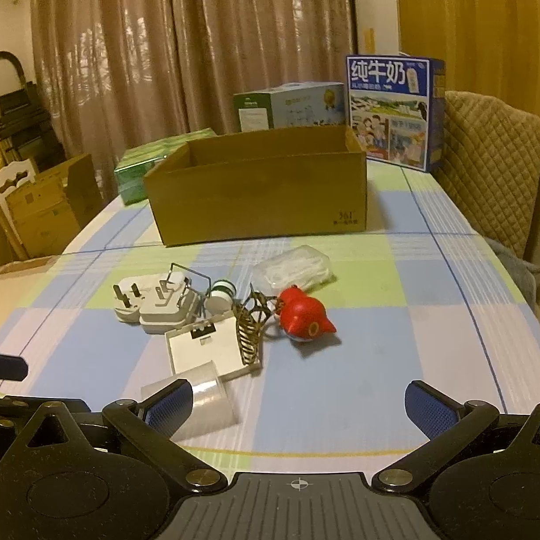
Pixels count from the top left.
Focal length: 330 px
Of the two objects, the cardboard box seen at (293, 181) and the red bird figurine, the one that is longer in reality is the cardboard box.
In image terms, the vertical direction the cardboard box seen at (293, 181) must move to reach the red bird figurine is down.
